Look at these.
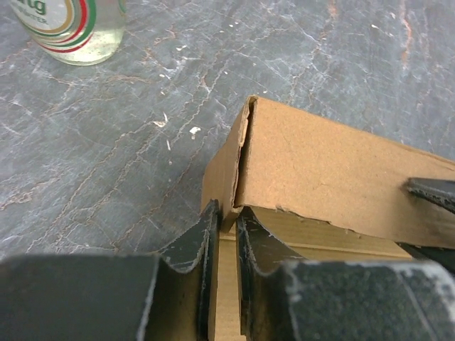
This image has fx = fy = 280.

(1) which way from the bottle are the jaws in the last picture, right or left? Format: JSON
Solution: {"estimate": "right"}
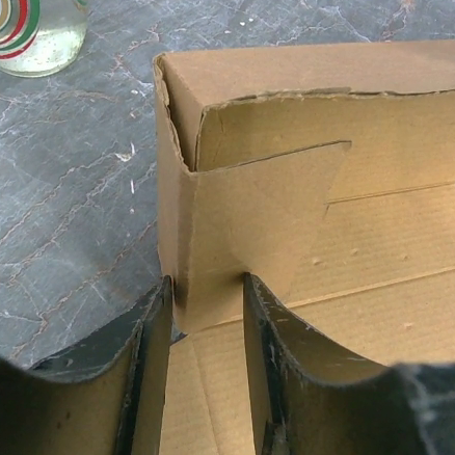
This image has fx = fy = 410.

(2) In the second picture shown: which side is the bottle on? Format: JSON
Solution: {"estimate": "left"}
